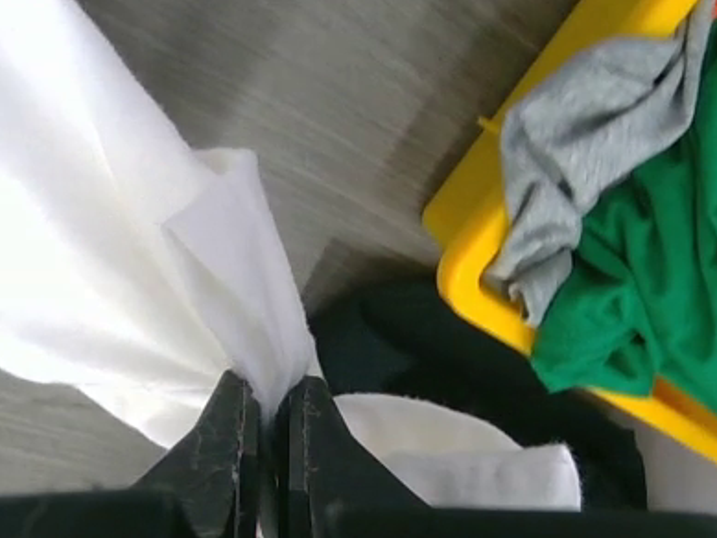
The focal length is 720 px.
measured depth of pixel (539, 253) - 27.5 cm
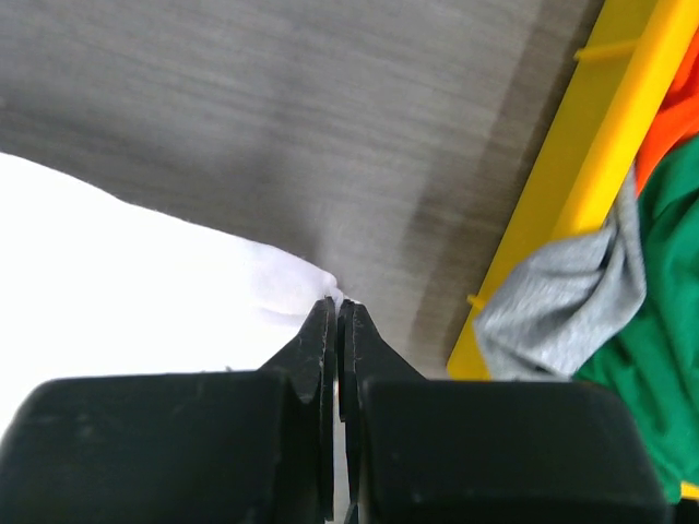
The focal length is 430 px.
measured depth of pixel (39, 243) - 17.0 cm
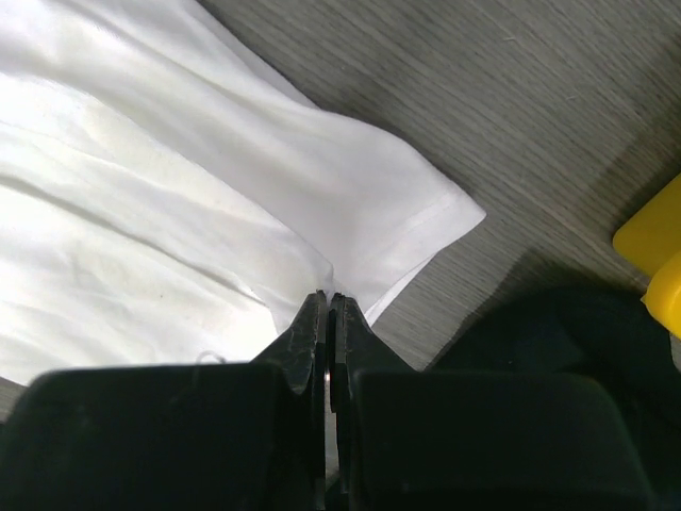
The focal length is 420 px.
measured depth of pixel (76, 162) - 18.6 cm
